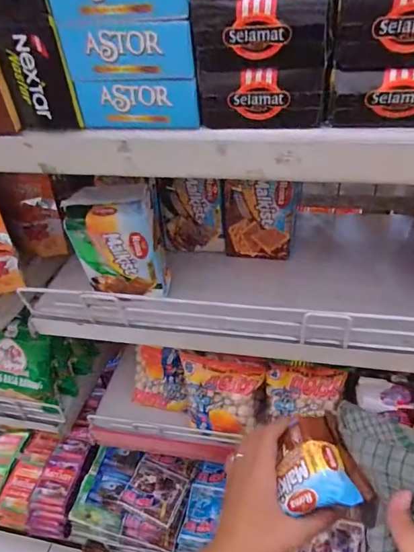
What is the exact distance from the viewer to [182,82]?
0.278m

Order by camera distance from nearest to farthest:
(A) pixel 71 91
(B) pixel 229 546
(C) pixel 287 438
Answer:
(A) pixel 71 91 → (B) pixel 229 546 → (C) pixel 287 438

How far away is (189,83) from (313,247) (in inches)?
11.43

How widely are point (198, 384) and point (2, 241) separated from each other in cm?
29.0

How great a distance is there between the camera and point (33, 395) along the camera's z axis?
2.043 feet

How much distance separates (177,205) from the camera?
0.497 meters

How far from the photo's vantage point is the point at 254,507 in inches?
13.47

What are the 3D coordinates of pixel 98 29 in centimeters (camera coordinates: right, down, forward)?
(-6.6, -15.0, 27.1)

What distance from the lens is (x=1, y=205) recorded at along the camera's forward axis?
47.8 cm

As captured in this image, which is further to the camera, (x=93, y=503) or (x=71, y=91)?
(x=93, y=503)

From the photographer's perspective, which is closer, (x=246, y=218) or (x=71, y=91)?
(x=71, y=91)

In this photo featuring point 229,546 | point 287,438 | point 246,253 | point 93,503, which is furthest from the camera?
point 93,503

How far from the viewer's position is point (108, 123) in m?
0.308

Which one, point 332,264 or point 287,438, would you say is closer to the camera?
point 287,438

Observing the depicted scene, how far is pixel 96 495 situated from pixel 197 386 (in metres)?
0.347

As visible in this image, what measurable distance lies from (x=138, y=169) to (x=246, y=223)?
0.632 feet

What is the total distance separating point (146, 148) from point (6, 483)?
2.542ft

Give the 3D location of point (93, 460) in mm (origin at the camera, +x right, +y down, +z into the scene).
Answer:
(-218, 357, 761)

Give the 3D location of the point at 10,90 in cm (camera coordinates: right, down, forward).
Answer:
(-13.8, -12.9, 30.6)

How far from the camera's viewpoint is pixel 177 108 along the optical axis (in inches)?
11.38

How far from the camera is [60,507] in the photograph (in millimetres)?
694

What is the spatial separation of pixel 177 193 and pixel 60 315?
0.645 ft

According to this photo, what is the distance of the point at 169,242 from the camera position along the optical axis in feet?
1.739
